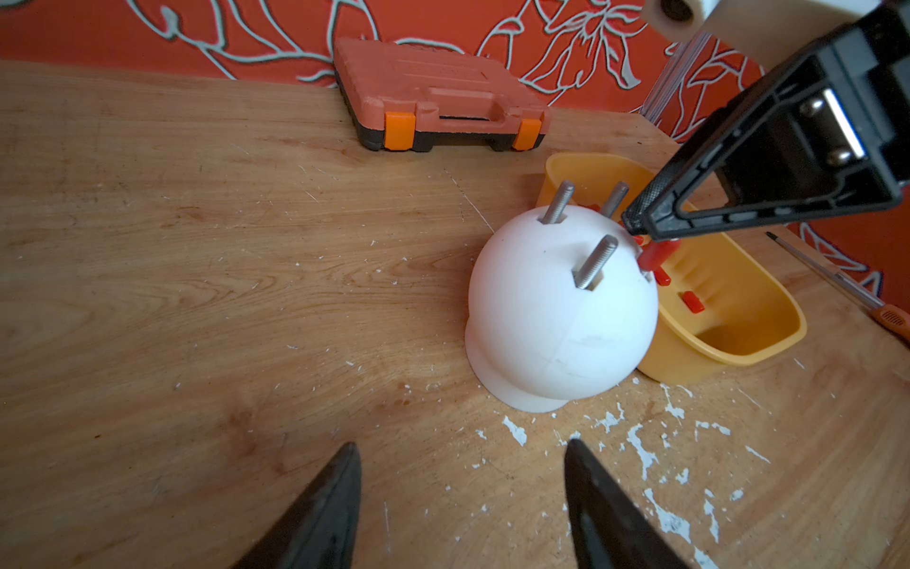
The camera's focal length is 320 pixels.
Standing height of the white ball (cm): 11.7
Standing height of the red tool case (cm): 5.9
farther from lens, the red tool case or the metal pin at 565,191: red tool case
